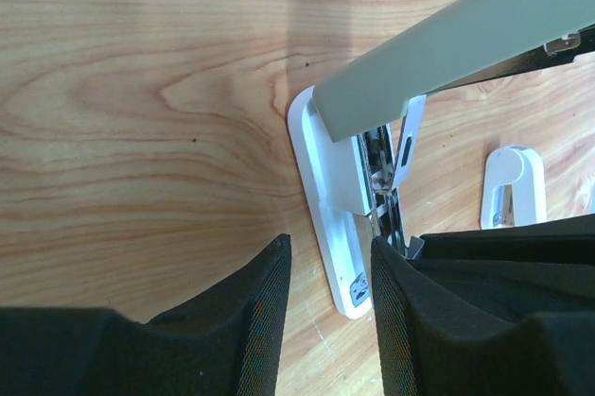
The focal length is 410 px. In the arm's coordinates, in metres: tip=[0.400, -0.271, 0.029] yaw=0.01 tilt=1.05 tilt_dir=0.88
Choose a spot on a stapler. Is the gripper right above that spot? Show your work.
Stapler: pixel (561, 9)
Where the gripper would land: (295, 233)
Gap right in the picture ~ -0.017 m, ignoring height (the point only appears right of the landing spot because of the viewpoint)
Gap up in the picture ~ 0.064 m
Picture right, in the arm's axes = (cos(yaw), sin(yaw)) = (cos(0.01), sin(0.01)) = (1.000, 0.010)
Picture up, in the arm's axes = (-sin(yaw), cos(yaw)) = (-0.010, 1.000)
Move = gap right * picture right + gap up * picture up = -0.017 * (1.000, 0.010) + 0.064 * (-0.010, 1.000) = (-0.018, 0.064) m
Goal = tip + move = (0.400, -0.271) + (-0.018, 0.064) = (0.382, -0.207) m
Distance to move = sqrt((-0.018)**2 + 0.064**2) = 0.066 m
Lined up (within 0.02 m)? 0.066 >= 0.02, so no
